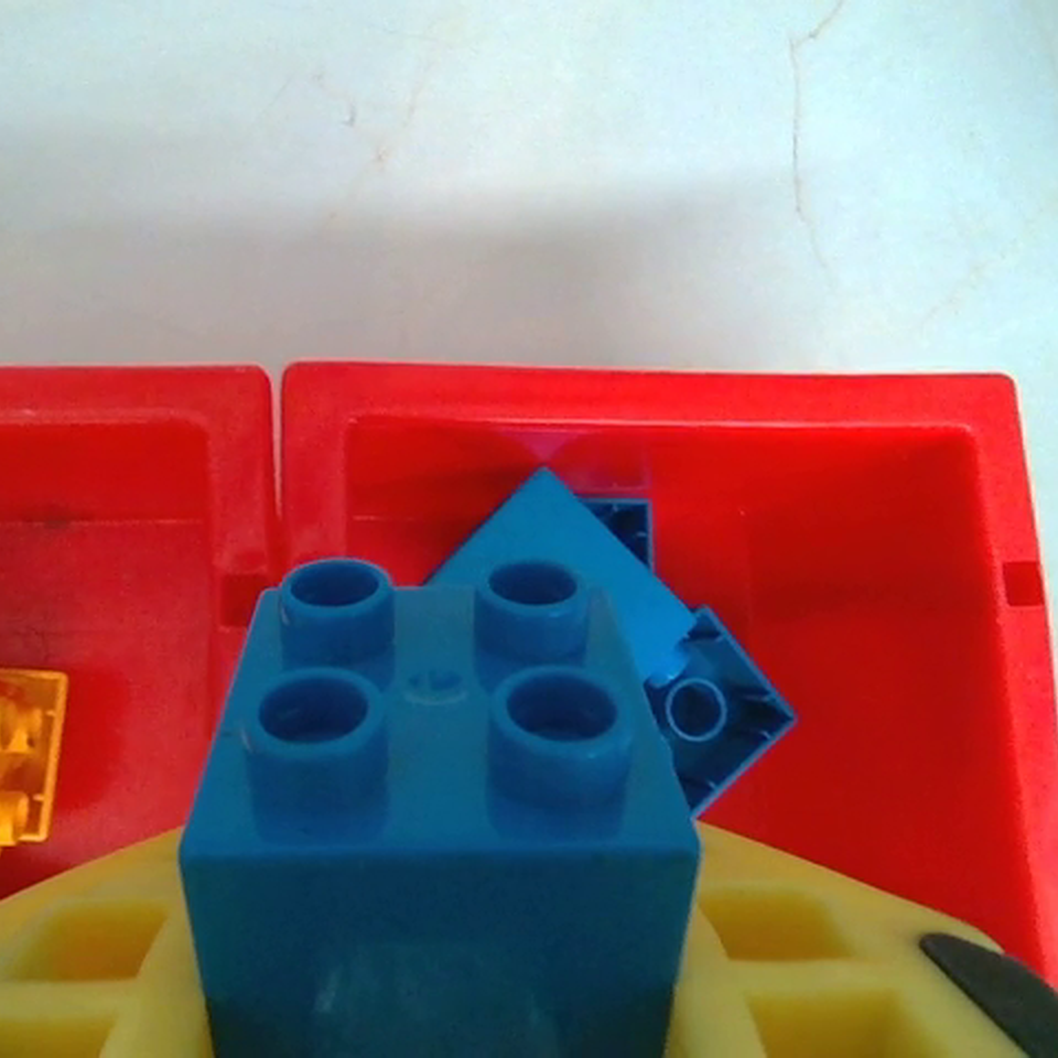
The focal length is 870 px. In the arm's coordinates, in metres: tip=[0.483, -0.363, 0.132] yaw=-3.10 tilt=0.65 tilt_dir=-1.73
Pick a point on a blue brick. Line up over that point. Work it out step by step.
Blue brick: at (441, 849)
Where the gripper would land: (438, 850)
Offset right in the picture ≈ -0.006 m
Offset up in the picture ≈ 0.007 m
Picture right, in the arm's axes = (cos(yaw), sin(yaw)) = (cos(-3.10), sin(-3.10)) = (-0.999, -0.042)
Picture up, in the arm's axes = (-sin(yaw), cos(yaw)) = (0.042, -0.999)
Move = offset right * picture right + offset up * picture up = -0.006 * (-0.999, -0.042) + 0.007 * (0.042, -0.999) = (0.006, -0.007) m
Goal = tip + move = (0.483, -0.363) + (0.006, -0.007) = (0.489, -0.370) m
Distance to move = sqrt(0.006^2 + (-0.007)^2) = 0.009 m
Lined up to begin with (within 0.02 m)? 0.009 < 0.02, so yes
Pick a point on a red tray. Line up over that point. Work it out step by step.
Red tray: at (1023, 660)
Where the gripper would land: (438, 850)
Offset right in the picture ≈ 0.097 m
Offset up in the picture ≈ 0.021 m
Picture right, in the arm's axes = (cos(yaw), sin(yaw)) = (cos(-3.10), sin(-3.10)) = (-0.999, -0.042)
Picture up, in the arm's axes = (-sin(yaw), cos(yaw)) = (0.042, -0.999)
Move = offset right * picture right + offset up * picture up = 0.097 * (-0.999, -0.042) + 0.021 * (0.042, -0.999) = (-0.096, -0.025) m
Goal = tip + move = (0.483, -0.363) + (-0.096, -0.025) = (0.387, -0.388) m
Distance to move = sqrt((-0.096)^2 + (-0.025)^2) = 0.099 m
Lined up to begin with (within 0.02 m)? 0.099 >= 0.02, so no
